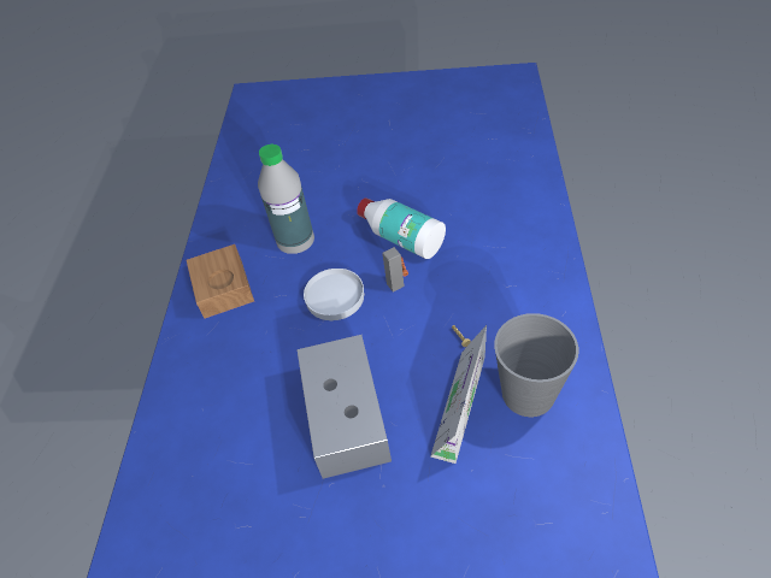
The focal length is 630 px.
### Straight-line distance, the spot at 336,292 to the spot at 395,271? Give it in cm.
about 9.6 cm

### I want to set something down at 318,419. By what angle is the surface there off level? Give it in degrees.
about 0 degrees

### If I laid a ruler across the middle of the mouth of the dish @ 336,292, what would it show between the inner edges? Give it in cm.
about 8.3 cm

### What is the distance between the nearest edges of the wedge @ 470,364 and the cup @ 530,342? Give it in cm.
about 2.2 cm

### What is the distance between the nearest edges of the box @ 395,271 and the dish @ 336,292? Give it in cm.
about 3.4 cm

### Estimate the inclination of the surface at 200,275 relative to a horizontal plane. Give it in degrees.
about 0 degrees

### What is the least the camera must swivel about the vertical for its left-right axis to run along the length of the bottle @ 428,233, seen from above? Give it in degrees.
about 37 degrees

